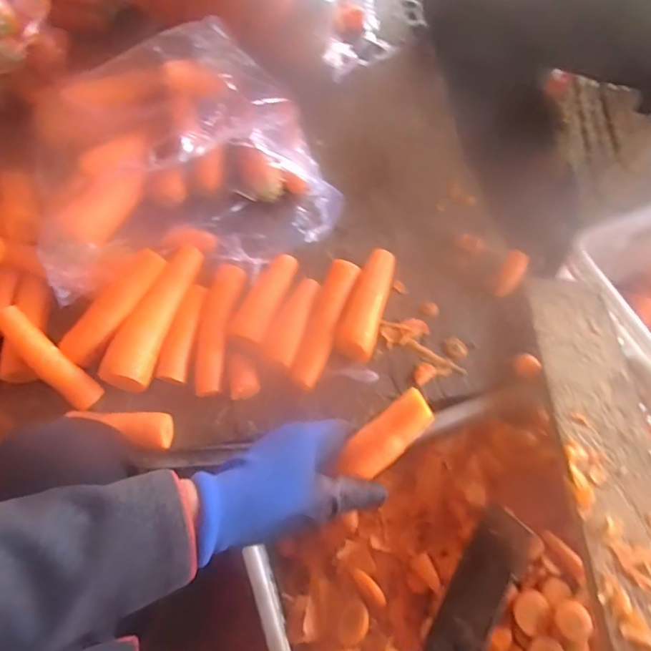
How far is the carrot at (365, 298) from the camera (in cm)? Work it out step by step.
Opposite edges: (381, 248), (350, 360)
Real size ~ 14.3 cm
Size in the image = sqrt((381 - 350)**2 + (360 - 248)**2) = 116 px
Focal length ~ 510 px
Depth = focal length * real size / size in the image = 510 * 14.3 / 116 = 62.9 cm
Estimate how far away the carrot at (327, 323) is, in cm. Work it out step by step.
Opposite edges: (347, 261), (301, 385)
Real size ~ 15.8 cm
Size in the image = sqrt((347 - 301)**2 + (385 - 261)**2) = 132 px
Depth = focal length * real size / size in the image = 510 * 15.8 / 132 = 61.0 cm
